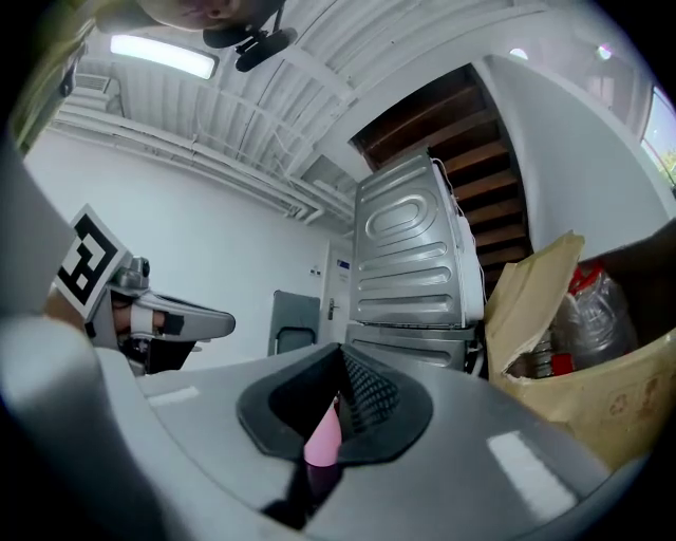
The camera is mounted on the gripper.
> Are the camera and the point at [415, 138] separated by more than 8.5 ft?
nope
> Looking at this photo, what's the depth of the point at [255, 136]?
4 ft from the camera.
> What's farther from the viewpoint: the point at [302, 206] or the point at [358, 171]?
the point at [302, 206]
